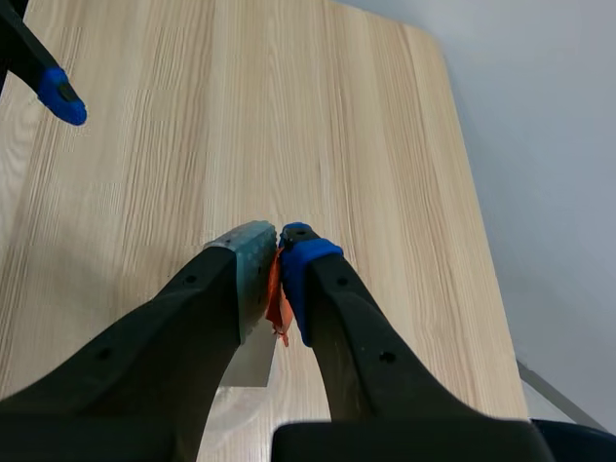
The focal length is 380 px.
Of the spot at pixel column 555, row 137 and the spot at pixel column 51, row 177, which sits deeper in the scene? The spot at pixel column 555, row 137.
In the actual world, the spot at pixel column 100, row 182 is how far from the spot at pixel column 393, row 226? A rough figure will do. ~336 mm.
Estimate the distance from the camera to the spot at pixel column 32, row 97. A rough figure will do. ~387 mm.
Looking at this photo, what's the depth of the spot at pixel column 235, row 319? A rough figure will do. ~105 mm.
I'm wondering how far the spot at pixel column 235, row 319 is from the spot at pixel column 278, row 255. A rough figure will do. ~28 mm.
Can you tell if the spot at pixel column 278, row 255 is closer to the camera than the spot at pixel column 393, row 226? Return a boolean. True
